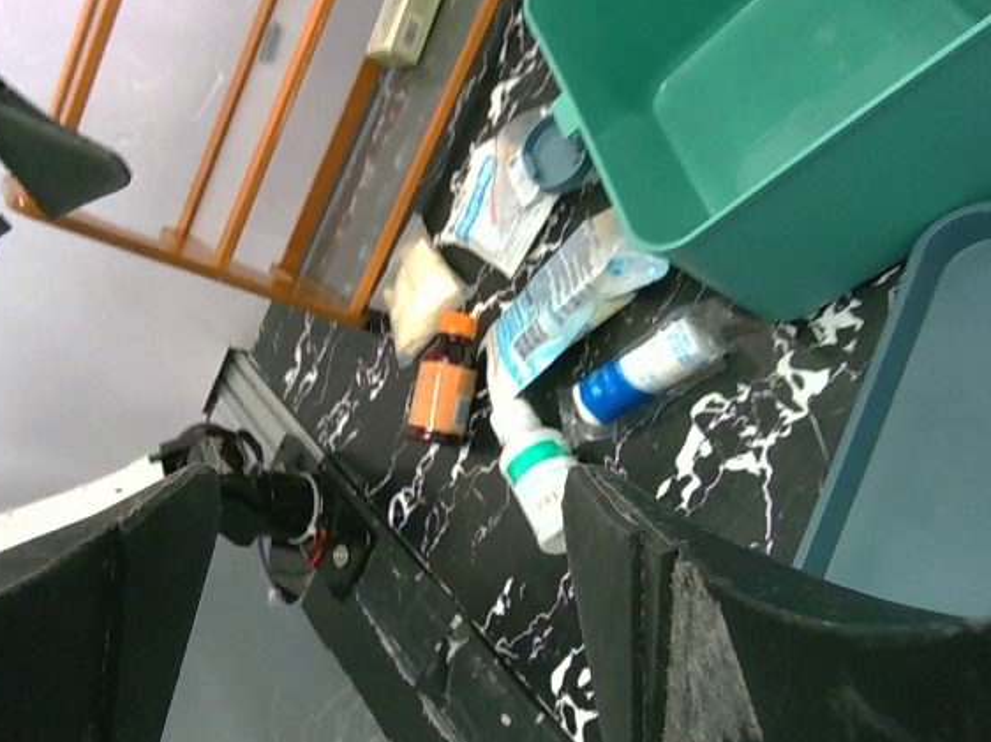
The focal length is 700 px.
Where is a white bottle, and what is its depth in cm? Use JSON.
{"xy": [538, 460], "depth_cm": 41.5}
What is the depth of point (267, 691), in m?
0.663
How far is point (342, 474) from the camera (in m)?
0.642
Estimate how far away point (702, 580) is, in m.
0.081
